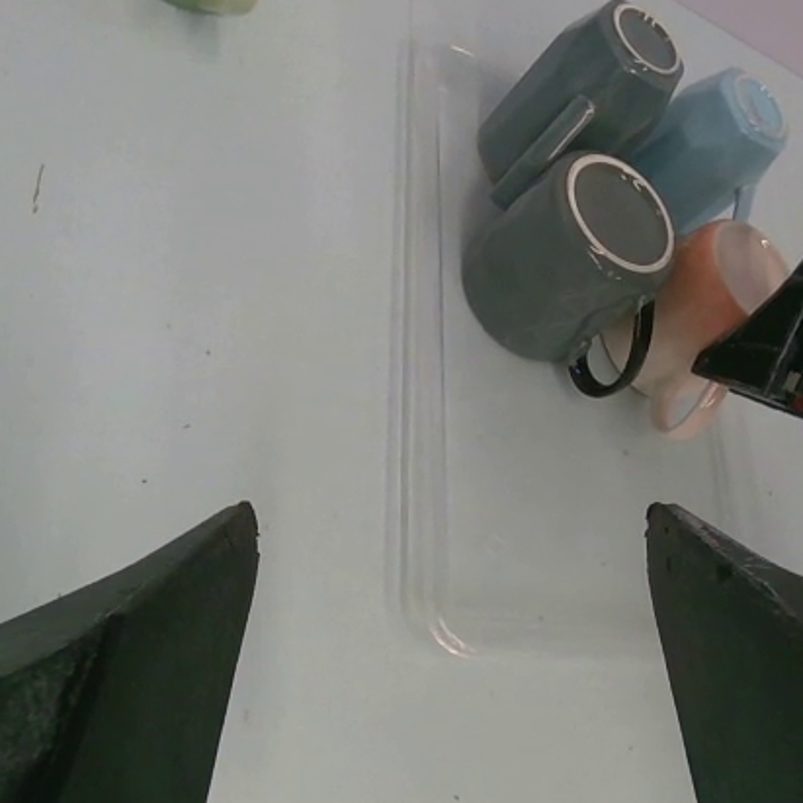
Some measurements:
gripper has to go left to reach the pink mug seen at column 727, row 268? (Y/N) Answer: N.
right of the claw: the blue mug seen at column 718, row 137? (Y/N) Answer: Y.
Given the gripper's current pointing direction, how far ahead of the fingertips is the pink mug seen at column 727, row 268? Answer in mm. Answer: I'd say 258 mm.
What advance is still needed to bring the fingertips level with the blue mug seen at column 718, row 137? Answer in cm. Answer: That'd be 34.5 cm.
